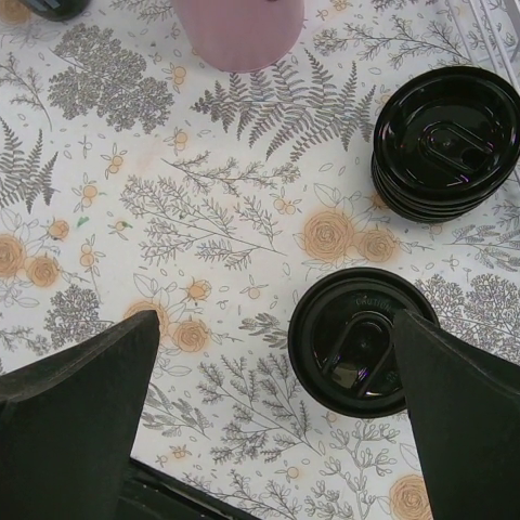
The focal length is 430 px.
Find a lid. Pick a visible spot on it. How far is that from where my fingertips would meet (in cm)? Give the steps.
Where the fingertips would meet: pixel (274, 319), depth ~ 14.9 cm
Lid: pixel (341, 347), depth ~ 24.0 cm
Ahead = object depth - fingertip depth = 24.0 - 14.9 = 9.1 cm
Right of the fingertips ~ 3.7 cm
Down from the fingertips ~ 2.7 cm
Distance = sqrt(ahead**2 + right**2 + down**2) = sqrt(9.1**2 + 3.7**2 + 2.7**2) = 10.2 cm
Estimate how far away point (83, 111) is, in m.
0.383
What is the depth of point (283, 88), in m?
0.365
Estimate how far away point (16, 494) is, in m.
0.071
